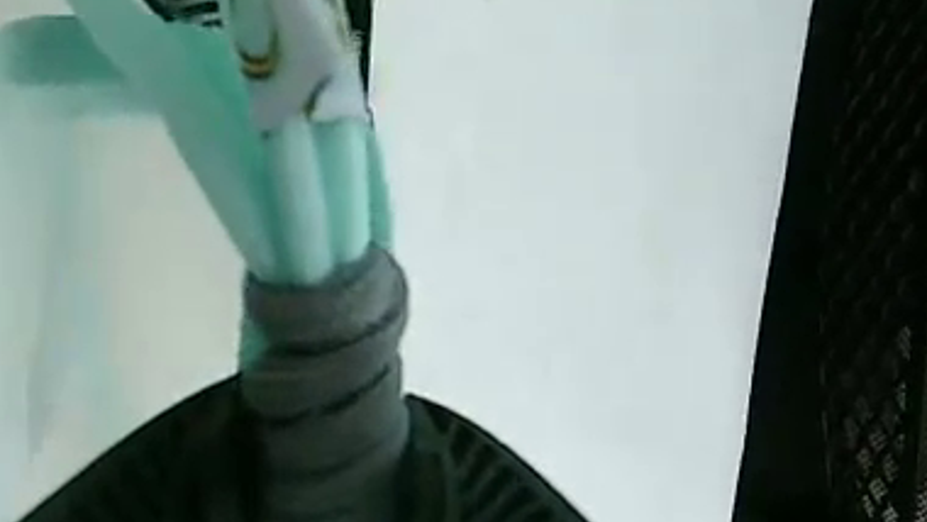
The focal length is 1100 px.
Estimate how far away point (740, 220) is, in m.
0.362
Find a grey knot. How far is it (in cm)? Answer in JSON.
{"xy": [325, 389], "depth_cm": 11.8}
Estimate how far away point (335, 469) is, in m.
0.122
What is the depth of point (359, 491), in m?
0.124
